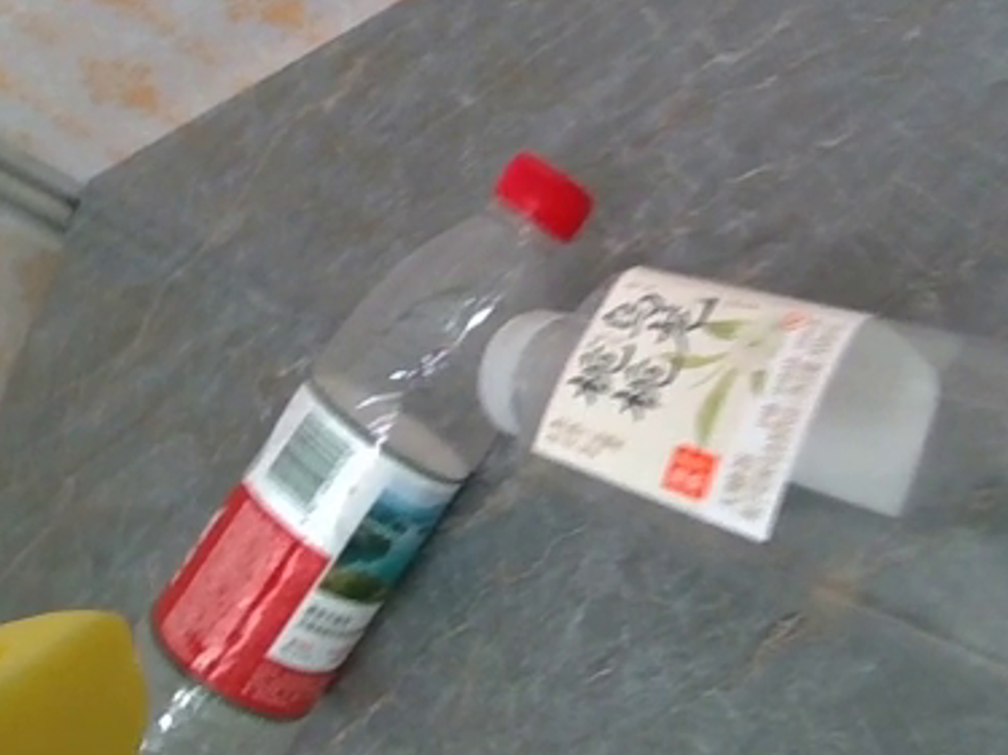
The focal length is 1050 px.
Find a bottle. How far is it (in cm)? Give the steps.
Pixel: (364, 463)
Endpoints: (281, 419), (434, 523)
Apparent size = sqrt((434 - 281)^2 + (523 - 419)^2) = 185 px
Real size: about 5.8 cm
Distance = focal length * real size / apparent size = 1050 * 5.8 / 185 = 32.9 cm
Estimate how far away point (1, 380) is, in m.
0.704
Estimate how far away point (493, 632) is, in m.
0.321
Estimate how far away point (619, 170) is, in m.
0.389
